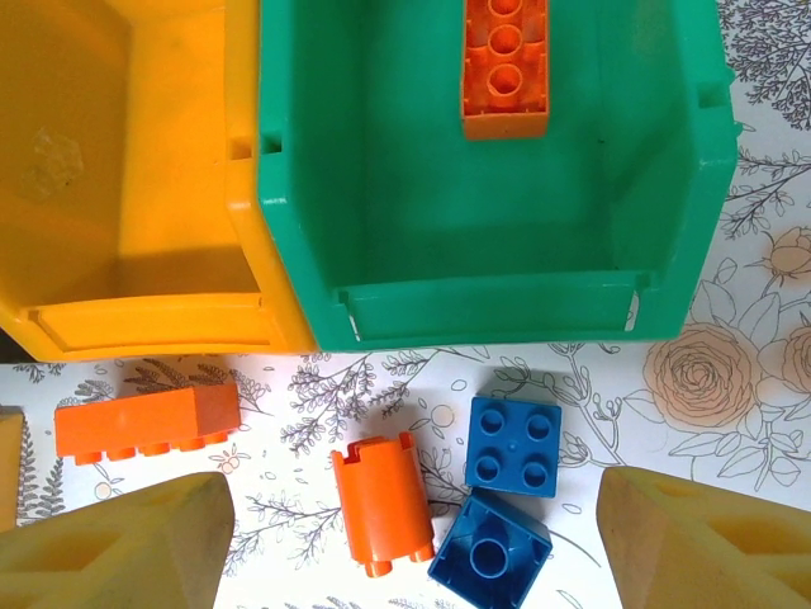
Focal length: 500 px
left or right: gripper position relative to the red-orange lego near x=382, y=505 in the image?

right

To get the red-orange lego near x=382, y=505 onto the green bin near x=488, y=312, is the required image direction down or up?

up

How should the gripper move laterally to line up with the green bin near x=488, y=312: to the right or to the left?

right

